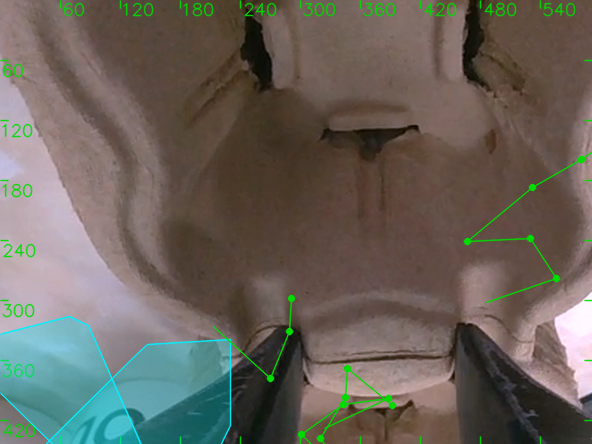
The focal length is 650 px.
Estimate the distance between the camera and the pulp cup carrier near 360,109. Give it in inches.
6
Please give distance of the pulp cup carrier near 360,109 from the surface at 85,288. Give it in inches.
6
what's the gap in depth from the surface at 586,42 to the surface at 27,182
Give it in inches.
4
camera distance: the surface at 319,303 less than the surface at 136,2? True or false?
false
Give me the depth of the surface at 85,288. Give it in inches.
9
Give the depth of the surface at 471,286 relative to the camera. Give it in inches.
5
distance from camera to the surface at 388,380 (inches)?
5
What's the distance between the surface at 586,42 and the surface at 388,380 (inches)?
3
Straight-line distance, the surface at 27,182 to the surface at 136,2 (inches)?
5
